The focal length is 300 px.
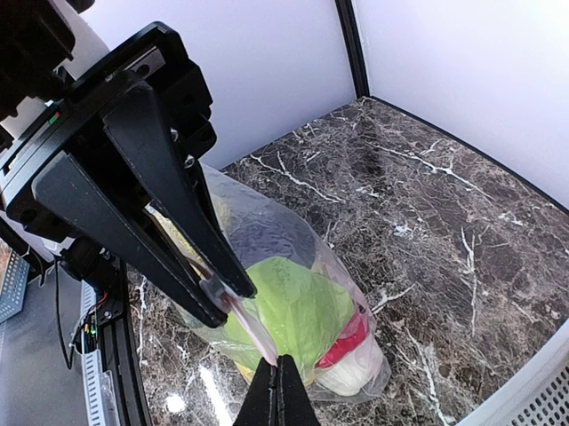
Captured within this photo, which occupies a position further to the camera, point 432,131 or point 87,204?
point 432,131

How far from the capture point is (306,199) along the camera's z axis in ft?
1.789

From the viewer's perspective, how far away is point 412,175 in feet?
1.661

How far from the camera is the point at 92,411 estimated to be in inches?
13.96

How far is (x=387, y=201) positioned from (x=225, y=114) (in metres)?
0.414

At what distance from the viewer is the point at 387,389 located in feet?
0.961

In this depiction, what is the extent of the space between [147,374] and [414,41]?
2.573 ft

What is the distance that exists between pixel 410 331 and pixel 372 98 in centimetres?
62.5

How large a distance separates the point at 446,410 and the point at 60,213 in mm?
376

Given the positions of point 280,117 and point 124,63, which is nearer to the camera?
point 124,63

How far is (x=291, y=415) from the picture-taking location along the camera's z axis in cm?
6.0

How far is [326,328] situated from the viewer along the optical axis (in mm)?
155

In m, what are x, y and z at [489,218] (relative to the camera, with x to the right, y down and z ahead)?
(0.330, 0.008, 0.392)

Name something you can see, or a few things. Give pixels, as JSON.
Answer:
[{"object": "zipper", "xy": [244, 319]}, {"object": "bag", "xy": [293, 244]}]

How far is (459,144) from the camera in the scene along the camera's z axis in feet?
1.705

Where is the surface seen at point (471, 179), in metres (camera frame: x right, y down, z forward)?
(0.339, -0.059, 0.452)

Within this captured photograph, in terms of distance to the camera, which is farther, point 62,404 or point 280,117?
point 280,117

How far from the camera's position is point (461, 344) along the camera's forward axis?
294mm
